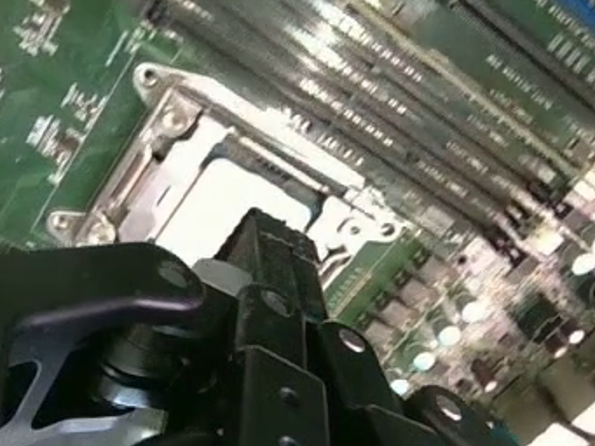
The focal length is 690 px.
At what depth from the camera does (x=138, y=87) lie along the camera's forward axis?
208 mm

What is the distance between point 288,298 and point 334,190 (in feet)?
0.347

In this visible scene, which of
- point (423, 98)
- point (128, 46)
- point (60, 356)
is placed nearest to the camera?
point (60, 356)

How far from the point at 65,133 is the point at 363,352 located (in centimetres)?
12.8

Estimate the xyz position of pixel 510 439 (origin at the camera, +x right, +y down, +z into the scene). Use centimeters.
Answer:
(8.3, 8.5, 27.3)

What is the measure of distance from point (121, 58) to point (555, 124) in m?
0.140

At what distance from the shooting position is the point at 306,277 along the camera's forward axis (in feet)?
0.491

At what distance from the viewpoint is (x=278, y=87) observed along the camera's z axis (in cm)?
21.5

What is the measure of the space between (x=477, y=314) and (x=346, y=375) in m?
0.153

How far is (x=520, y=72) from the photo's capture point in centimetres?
22.6

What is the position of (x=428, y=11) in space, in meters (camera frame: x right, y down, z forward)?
(0.038, -0.062, 0.214)

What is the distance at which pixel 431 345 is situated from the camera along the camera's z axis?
0.270 m

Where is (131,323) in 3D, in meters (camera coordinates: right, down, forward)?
(-0.025, 0.015, 0.102)

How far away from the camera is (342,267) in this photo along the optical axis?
9.59 inches

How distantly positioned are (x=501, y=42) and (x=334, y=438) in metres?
0.151

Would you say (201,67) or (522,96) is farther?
(522,96)

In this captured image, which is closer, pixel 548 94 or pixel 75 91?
pixel 75 91

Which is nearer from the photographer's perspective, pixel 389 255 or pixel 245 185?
pixel 245 185

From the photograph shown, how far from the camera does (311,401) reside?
9.6 cm

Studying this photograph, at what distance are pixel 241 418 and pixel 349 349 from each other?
47mm

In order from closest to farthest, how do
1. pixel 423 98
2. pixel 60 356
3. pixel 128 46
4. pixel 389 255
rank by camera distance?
1. pixel 60 356
2. pixel 128 46
3. pixel 423 98
4. pixel 389 255

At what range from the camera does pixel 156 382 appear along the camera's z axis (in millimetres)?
109

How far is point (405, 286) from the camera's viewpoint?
0.250 metres
